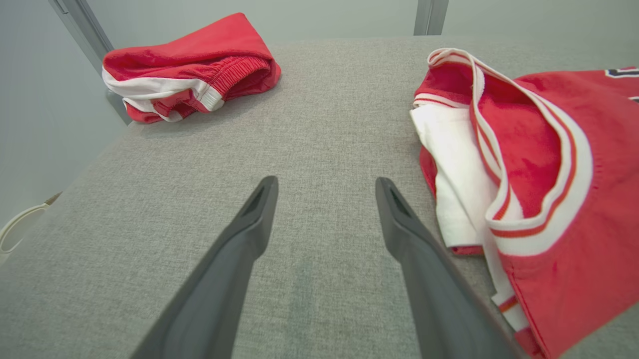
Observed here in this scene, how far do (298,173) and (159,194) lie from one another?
0.111m

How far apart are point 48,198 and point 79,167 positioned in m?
0.092

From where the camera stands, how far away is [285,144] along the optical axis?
8.15 inches

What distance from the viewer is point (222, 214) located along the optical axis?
0.554 ft

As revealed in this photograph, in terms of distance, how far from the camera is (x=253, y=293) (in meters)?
0.136

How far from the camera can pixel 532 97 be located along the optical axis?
157 millimetres

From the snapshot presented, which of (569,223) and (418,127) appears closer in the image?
(569,223)

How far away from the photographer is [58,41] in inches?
19.38

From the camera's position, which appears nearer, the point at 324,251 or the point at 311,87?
the point at 324,251

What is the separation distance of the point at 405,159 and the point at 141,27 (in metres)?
0.929

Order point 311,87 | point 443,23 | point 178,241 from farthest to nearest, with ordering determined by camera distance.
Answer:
point 443,23, point 311,87, point 178,241

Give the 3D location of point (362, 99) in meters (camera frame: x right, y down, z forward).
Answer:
(0.043, -0.071, 0.239)

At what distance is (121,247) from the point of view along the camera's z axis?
16.2cm

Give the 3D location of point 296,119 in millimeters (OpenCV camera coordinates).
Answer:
(-20, -49, 228)

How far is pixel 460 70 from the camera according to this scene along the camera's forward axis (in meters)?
0.187

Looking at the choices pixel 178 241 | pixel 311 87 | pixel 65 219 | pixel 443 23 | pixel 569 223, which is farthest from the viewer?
pixel 443 23

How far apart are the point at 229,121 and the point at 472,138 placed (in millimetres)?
208

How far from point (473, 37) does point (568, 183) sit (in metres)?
0.306

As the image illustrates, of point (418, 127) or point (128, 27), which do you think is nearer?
point (418, 127)

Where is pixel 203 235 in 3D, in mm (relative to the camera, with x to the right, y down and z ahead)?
(-77, 42, 161)

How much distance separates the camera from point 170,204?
0.181 meters

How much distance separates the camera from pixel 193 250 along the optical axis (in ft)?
0.509

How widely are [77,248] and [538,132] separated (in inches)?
12.67
